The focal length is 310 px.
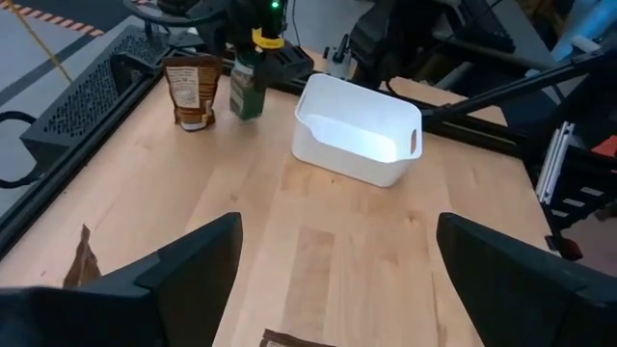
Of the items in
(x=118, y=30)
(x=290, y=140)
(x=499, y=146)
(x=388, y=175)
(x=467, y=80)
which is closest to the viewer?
(x=388, y=175)

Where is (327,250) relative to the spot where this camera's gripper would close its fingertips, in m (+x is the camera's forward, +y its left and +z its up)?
(0.301, -0.011, -0.077)

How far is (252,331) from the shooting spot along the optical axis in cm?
33.0

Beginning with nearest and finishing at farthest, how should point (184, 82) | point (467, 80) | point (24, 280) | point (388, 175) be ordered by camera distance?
1. point (24, 280)
2. point (184, 82)
3. point (388, 175)
4. point (467, 80)

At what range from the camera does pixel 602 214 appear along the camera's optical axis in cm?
188.5

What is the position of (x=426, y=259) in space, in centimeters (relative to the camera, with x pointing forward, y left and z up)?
(43.4, -16.1, -11.6)

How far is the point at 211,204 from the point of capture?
1.364ft

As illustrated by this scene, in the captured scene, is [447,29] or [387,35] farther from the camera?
[447,29]

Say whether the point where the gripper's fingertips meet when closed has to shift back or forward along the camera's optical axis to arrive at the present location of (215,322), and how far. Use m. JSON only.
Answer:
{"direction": "back", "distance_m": 0.025}

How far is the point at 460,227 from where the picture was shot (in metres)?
0.092

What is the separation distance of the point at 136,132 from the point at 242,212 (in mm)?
208

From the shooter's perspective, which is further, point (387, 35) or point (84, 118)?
point (84, 118)

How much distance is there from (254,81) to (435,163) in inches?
13.85

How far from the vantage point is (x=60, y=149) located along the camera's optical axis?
745mm

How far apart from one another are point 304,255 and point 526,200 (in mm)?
435

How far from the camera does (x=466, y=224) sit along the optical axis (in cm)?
9.3

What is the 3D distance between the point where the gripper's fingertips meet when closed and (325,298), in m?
0.288

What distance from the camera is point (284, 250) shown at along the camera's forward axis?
0.397 m

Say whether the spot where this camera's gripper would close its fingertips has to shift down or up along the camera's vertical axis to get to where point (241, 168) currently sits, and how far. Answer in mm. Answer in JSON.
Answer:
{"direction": "up", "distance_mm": 32}

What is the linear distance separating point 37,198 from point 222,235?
39.0 cm

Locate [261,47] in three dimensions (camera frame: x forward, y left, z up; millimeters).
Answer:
(380, 60, 158)

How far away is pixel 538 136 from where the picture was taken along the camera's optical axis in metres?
0.598

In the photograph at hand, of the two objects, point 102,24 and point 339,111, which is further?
point 102,24

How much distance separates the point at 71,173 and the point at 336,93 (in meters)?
0.403

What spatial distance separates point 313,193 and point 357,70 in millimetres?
267

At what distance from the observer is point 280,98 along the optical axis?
590mm

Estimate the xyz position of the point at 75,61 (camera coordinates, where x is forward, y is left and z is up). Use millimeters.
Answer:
(1754, 1336, 657)
